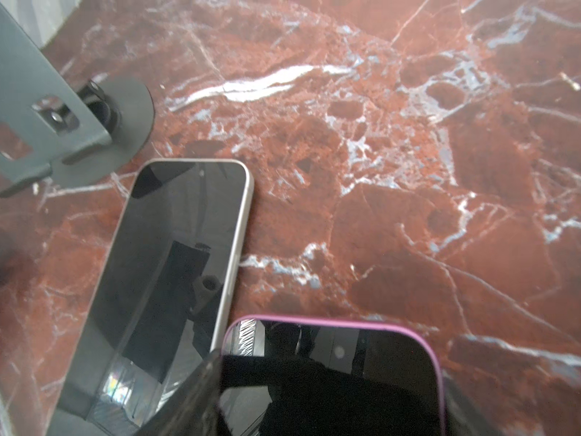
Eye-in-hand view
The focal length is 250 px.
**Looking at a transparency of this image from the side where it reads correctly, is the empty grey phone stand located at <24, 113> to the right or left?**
Left.

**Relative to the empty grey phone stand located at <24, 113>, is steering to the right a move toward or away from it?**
Away from.

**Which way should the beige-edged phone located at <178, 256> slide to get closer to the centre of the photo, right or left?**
Right.

